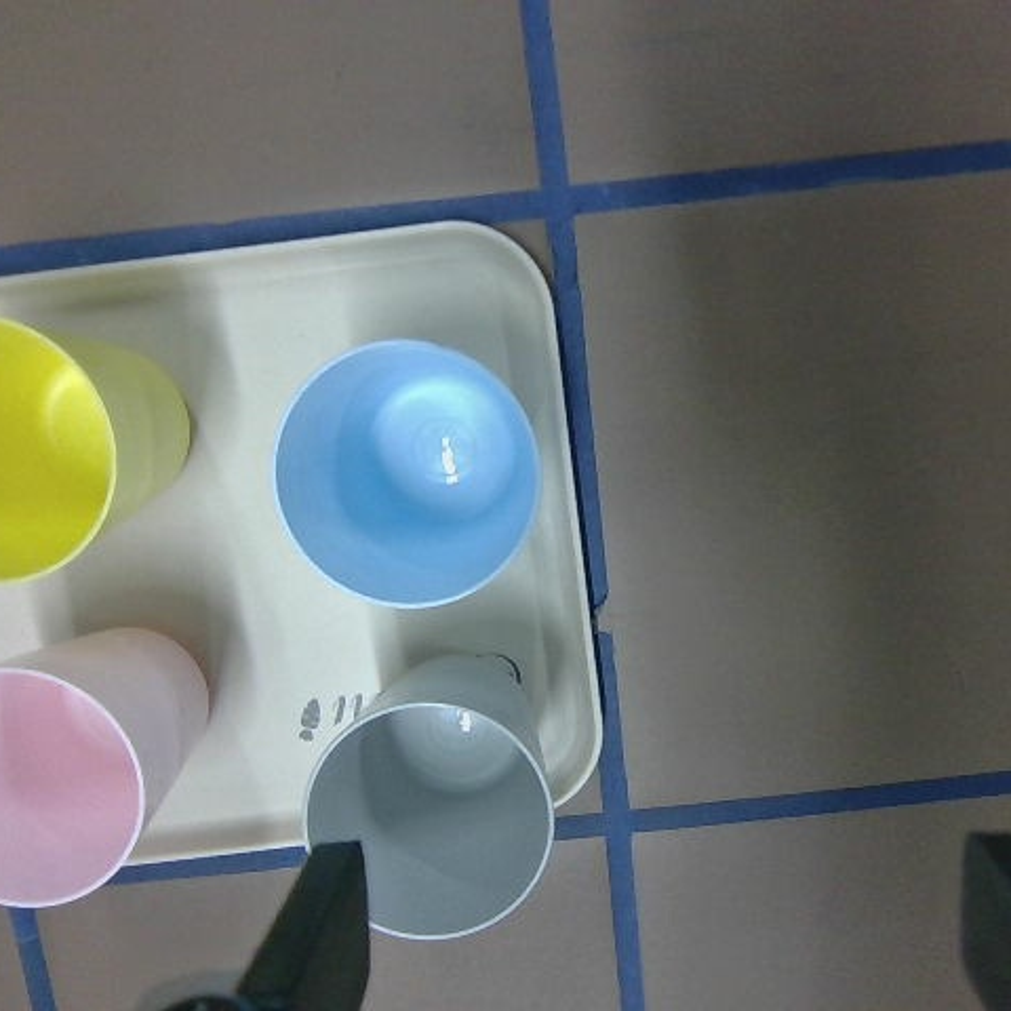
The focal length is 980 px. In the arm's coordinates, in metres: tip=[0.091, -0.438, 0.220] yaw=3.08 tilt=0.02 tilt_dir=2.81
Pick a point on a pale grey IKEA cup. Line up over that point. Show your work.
Pale grey IKEA cup: at (434, 780)
Spot straight below the gripper: (608, 594)
Error right in the picture ≈ -0.069 m
Error up in the picture ≈ -0.071 m
Picture right, in the arm's axes = (cos(yaw), sin(yaw)) = (cos(3.08), sin(3.08)) = (-0.998, 0.062)
Picture up, in the arm's axes = (-sin(yaw), cos(yaw)) = (-0.062, -0.998)
Move = error right * picture right + error up * picture up = -0.069 * (-0.998, 0.062) + (-0.071) * (-0.062, -0.998) = (0.073, 0.067) m
New position = tip + move = (0.091, -0.438) + (0.073, 0.067) = (0.164, -0.371) m
Length of the move = sqrt(0.073^2 + 0.067^2) = 0.099 m
Lined up before moving (within 0.02 m)? 0.099 >= 0.02, so no
